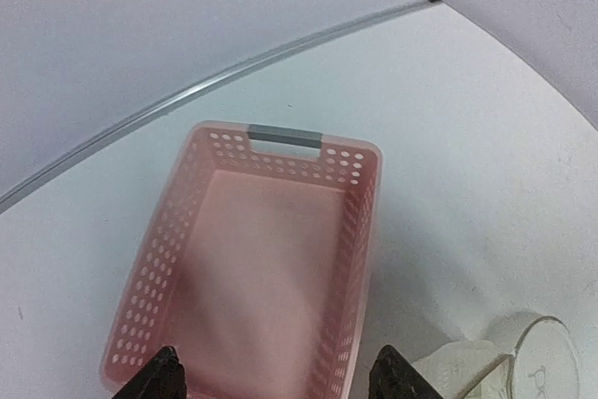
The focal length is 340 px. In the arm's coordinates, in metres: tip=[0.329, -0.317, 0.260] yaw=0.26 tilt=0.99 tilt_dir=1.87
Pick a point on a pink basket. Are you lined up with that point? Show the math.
Pink basket: pixel (248, 280)
Spot straight below the gripper: (293, 374)
Error right in the picture ≈ -0.048 m
Error up in the picture ≈ 0.102 m
Picture right, in the arm's axes = (cos(yaw), sin(yaw)) = (cos(0.26), sin(0.26)) = (0.966, 0.257)
Picture up, in the arm's axes = (-sin(yaw), cos(yaw)) = (-0.257, 0.966)
Move = error right × picture right + error up × picture up = -0.048 × (0.966, 0.257) + 0.102 × (-0.257, 0.966) = (-0.073, 0.086) m
New position = tip + move = (0.329, -0.317) + (-0.073, 0.086) = (0.256, -0.231) m
Distance to move = √((-0.073)² + 0.086²) = 0.113 m
Lined up (within 0.02 m)? 0.113 ≥ 0.02, so no
